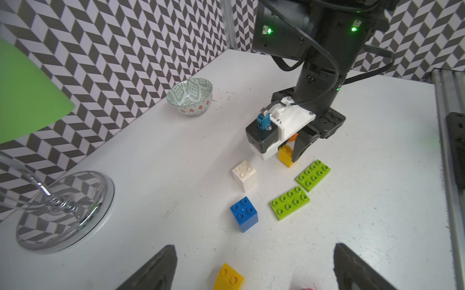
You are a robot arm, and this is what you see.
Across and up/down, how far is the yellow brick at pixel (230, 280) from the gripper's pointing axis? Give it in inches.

0.8 left; 5.7 down

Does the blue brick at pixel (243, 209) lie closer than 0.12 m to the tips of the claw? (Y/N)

N

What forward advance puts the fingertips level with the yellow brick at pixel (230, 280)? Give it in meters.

0.057

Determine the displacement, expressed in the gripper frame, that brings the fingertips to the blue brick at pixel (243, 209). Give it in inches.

0.1 left; 3.6 down; 4.7 forward

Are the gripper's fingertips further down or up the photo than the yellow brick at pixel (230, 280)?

up

